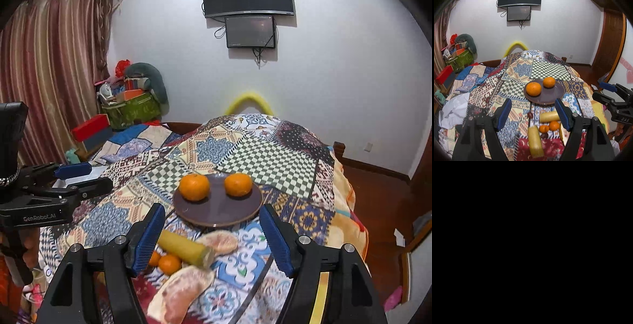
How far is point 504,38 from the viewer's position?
1178mm

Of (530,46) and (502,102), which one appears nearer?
(502,102)

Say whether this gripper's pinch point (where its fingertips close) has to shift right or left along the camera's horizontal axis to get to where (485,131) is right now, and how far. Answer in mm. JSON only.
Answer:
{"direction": "left", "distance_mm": 43}

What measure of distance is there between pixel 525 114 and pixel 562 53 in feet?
5.473

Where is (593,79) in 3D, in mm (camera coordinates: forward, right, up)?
(1454, 1448, 16)

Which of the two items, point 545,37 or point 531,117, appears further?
point 545,37

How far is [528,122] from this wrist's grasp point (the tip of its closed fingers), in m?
0.160

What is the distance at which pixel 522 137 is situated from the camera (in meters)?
0.188

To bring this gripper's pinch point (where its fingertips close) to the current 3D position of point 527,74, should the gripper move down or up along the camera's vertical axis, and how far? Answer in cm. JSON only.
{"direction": "up", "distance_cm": 6.6}

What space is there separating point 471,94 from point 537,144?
0.368 metres

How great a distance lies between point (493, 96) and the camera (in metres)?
0.306

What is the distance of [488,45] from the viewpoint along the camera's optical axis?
118.7 cm

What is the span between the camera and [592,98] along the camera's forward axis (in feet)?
0.390

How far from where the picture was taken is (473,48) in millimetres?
1047

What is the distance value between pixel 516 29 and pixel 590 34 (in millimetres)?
1751

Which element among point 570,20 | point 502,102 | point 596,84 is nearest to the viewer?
point 502,102

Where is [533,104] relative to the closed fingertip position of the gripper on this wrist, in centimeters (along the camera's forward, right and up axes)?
(17.0, -0.1, -6.8)

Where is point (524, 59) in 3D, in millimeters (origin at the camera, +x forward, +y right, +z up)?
(577, -68, 162)

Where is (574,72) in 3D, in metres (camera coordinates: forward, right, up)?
(0.610, 0.366, 0.069)

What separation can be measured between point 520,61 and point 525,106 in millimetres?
354

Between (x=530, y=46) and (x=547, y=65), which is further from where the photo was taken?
(x=530, y=46)

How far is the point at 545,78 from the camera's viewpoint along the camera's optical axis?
38.4cm

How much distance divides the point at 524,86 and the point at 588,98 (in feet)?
1.160

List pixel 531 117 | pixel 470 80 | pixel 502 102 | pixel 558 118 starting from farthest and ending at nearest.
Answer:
pixel 470 80
pixel 502 102
pixel 531 117
pixel 558 118

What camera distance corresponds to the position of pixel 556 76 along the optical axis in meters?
0.467

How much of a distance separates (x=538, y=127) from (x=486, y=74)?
795 millimetres

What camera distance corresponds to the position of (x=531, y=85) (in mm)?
322
